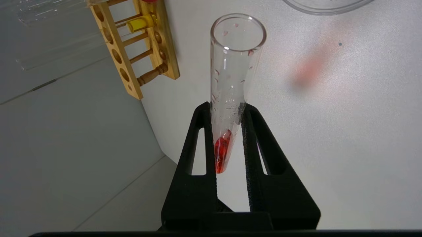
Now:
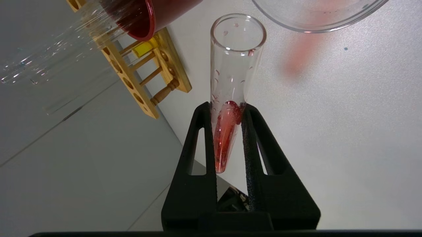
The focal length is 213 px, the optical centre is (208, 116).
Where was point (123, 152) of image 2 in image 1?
[95, 136]
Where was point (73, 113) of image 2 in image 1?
[46, 84]
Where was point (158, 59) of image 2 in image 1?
[151, 40]
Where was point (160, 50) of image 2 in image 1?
[155, 31]
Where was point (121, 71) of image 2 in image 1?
[112, 42]
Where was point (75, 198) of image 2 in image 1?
[32, 178]
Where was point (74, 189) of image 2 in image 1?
[33, 168]
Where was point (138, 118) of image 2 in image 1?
[116, 103]
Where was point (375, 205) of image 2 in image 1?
[340, 205]
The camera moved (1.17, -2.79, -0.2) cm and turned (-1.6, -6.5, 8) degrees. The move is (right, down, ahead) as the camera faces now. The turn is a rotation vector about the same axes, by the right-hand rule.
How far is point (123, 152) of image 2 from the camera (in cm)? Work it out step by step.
Match in image 1: (95, 136)
Lens distortion: small
With the camera's turn undone = (95, 136) rotated by (1.6, 6.5, -8) degrees = (128, 142)
Disparity in y = 142 - 152 = -10 px
Pixels from centre = 142 - 116 = 26 px
Depth = (focal length * move down - pixels from centre * move ahead) / disparity = (213 * (-2.79) - 26 * (-0.2)) / (-10) = (-594.27 - (-5.2)) / (-10) = -589.07 / (-10) = 58.9 cm
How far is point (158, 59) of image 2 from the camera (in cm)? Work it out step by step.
Match in image 1: (151, 40)
Lens distortion: small
With the camera's turn undone = (151, 40) rotated by (1.6, 6.5, -8) degrees = (166, 42)
Disparity in y = 42 - 59 = -17 px
Pixels from centre = 42 - 116 = -74 px
Depth = (focal length * move down - pixels from centre * move ahead) / disparity = (213 * (-2.79) - (-74) * (-0.2)) / (-17) = (-594.27 - 14.8) / (-17) = -609.07 / (-17) = 35.8 cm
